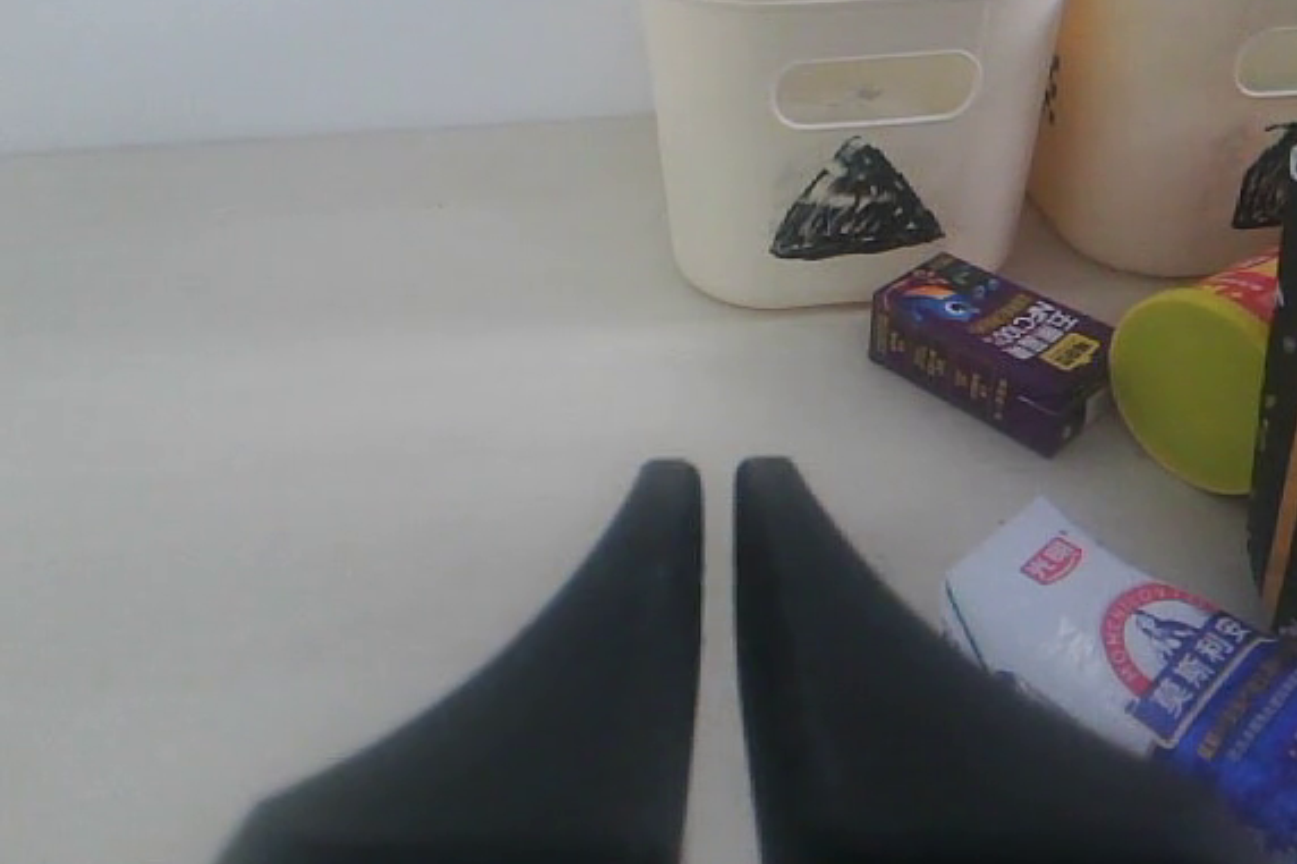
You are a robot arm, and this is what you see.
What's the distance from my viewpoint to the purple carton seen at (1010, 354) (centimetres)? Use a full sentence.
The purple carton seen at (1010, 354) lies at roughly 39.8 cm from the camera.
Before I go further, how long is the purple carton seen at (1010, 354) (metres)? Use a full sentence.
Taking its longest dimension, the purple carton seen at (1010, 354) measures about 0.094 m.
